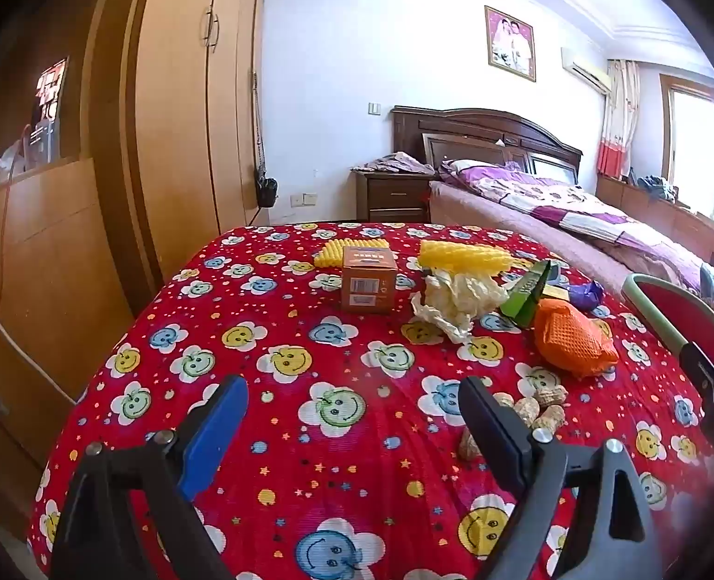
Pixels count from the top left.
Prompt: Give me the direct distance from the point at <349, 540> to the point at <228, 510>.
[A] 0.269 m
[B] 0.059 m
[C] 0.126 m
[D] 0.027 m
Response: B

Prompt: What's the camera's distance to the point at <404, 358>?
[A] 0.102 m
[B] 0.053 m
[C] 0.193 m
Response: C

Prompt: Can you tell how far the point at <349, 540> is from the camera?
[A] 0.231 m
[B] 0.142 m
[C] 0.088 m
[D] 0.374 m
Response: C

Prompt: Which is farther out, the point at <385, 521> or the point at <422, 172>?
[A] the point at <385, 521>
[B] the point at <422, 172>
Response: B

